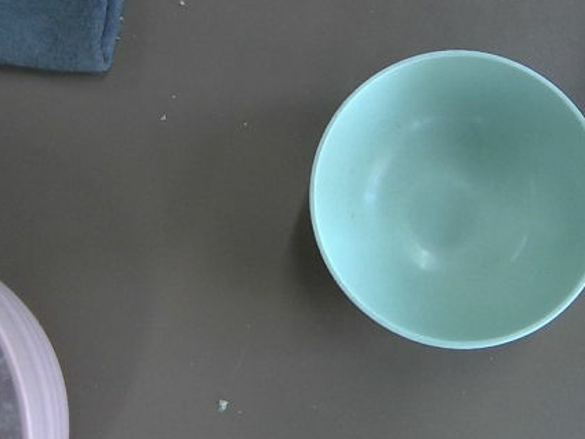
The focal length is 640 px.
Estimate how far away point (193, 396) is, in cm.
33.0
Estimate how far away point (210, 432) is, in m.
0.327
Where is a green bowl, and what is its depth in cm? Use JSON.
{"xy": [460, 200], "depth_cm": 33.5}
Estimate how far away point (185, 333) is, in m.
0.336
